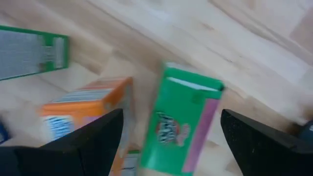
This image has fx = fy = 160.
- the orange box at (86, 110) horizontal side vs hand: left
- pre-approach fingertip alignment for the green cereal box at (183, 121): 0.006 metres right / 0.002 metres down
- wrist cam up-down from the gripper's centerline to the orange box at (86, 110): 0.005 metres up
